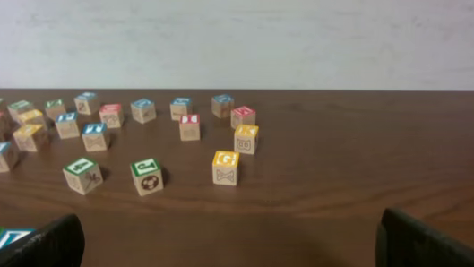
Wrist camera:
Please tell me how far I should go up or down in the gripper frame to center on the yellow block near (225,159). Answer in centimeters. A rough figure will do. down 11 centimeters
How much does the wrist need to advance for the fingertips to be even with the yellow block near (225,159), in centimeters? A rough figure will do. about 24 centimeters
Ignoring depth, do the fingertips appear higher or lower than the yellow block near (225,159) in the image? lower
